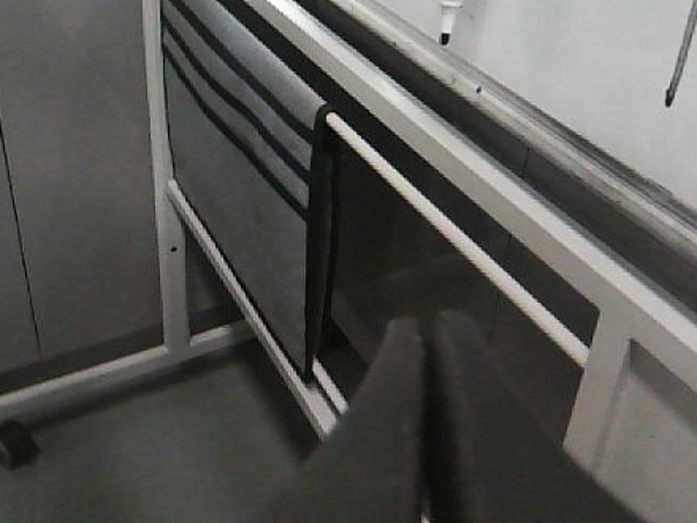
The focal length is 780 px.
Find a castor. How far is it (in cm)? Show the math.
Location: (8, 444)
Opposite edges: (1, 423), (22, 464)
Size in pixels = sqrt((22 - 1)^2 + (464 - 423)^2) = 46 px
Physical size: about 6.4 cm
Distance = focal length * physical size / size in pixels = 780 * 6.4 / 46 = 108.5 cm
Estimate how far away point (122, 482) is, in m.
1.100
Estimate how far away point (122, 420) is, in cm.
118.0
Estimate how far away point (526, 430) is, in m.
0.080
